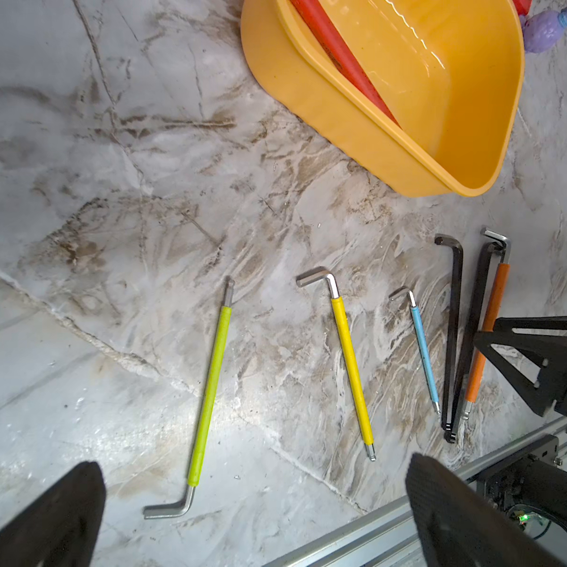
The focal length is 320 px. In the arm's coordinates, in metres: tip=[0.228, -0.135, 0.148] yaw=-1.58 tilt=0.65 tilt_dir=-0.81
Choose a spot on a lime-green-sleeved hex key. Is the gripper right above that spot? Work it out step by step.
Lime-green-sleeved hex key: pixel (165, 511)
Spot straight below the gripper: (160, 368)
Error right in the picture ≈ 0.002 m
Error up in the picture ≈ -0.095 m
Picture right, in the arm's axes = (cos(yaw), sin(yaw)) = (cos(-1.58), sin(-1.58)) = (-0.009, -1.000)
Picture up, in the arm's axes = (-sin(yaw), cos(yaw)) = (1.000, -0.009)
Move = error right · picture right + error up · picture up = 0.002 · (-0.009, -1.000) + (-0.095) · (1.000, -0.009) = (-0.095, -0.001) m
New position = tip + move = (0.228, -0.135) + (-0.095, -0.001) = (0.133, -0.136) m
Length of the move = √((-0.095)² + (-0.001)²) = 0.095 m
Lined up (within 0.02 m)? 0.095 ≥ 0.02, so no
